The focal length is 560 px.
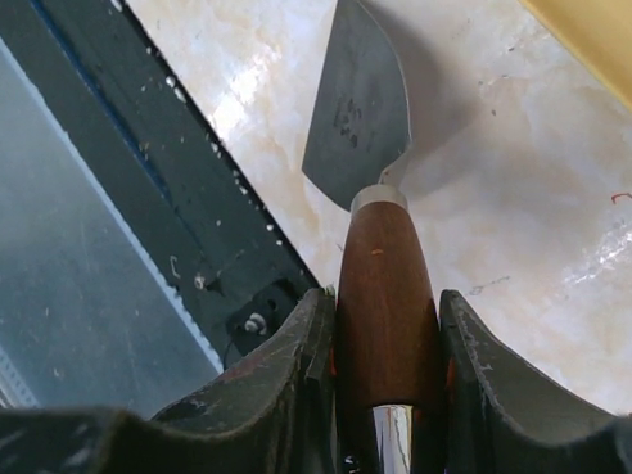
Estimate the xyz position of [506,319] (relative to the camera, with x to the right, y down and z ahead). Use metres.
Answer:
(0.085, 0.037, 0.239)

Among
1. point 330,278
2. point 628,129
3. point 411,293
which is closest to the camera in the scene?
point 411,293

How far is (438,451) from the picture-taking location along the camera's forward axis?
10.3cm

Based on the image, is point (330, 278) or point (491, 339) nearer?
point (491, 339)

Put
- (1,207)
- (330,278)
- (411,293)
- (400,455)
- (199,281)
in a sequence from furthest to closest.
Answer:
(1,207) → (199,281) → (330,278) → (411,293) → (400,455)

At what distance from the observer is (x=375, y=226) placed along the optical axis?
0.492ft

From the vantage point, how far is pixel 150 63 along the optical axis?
1.109 ft

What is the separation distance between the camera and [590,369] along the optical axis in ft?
0.721

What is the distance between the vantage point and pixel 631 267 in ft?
0.638

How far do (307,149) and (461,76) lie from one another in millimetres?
82

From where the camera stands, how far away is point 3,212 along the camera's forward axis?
20.91 inches

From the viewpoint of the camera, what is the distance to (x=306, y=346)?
0.104 m

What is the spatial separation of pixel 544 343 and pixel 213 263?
0.677 feet

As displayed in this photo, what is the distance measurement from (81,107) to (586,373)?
346 millimetres

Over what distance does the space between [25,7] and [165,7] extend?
13.4cm

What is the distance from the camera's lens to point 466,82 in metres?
0.214

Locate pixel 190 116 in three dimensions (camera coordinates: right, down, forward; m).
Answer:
(-0.069, -0.069, 0.330)

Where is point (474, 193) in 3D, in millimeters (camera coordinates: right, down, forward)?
(68, -18, 228)

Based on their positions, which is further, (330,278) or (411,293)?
(330,278)

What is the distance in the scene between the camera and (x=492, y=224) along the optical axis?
22.8 centimetres

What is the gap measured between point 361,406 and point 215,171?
0.796 feet

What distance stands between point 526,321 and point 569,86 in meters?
0.102
